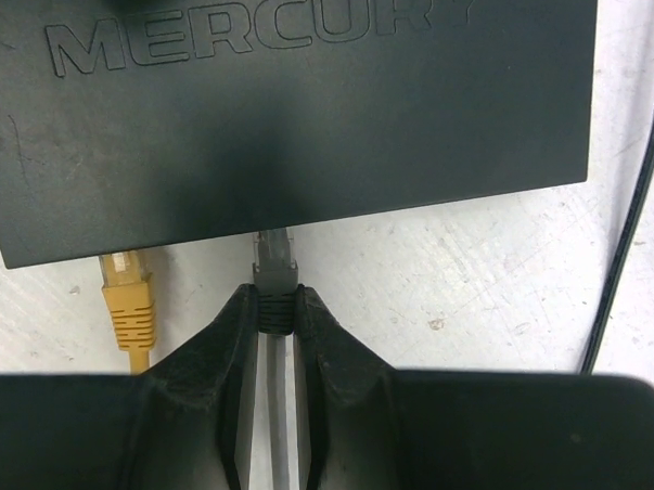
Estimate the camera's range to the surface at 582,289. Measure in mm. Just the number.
177
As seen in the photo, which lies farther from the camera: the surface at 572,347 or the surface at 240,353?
surface at 572,347
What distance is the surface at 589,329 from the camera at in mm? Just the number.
183
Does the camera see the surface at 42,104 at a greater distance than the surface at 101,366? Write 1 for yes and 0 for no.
0
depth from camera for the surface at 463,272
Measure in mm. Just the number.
166
